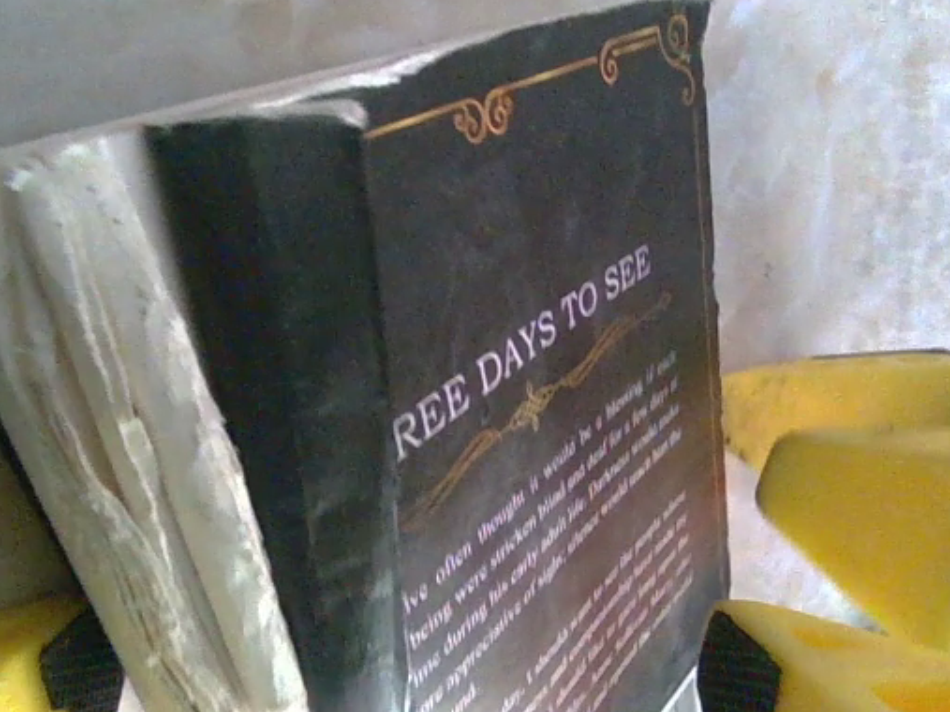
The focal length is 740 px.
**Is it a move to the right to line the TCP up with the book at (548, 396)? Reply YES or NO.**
YES

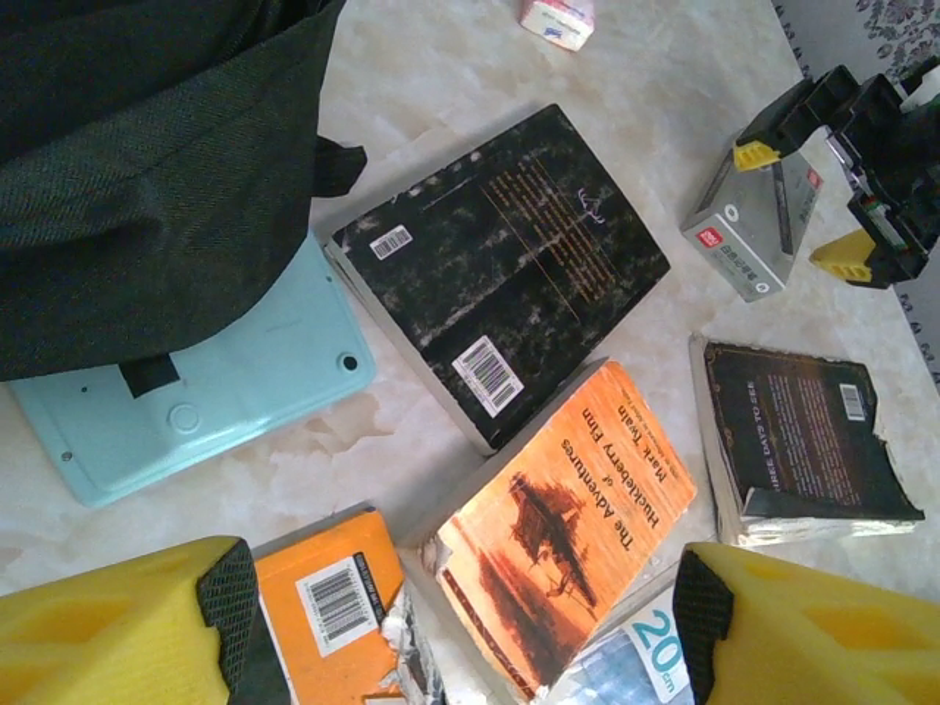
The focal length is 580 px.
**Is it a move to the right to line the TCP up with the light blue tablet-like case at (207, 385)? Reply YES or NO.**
NO

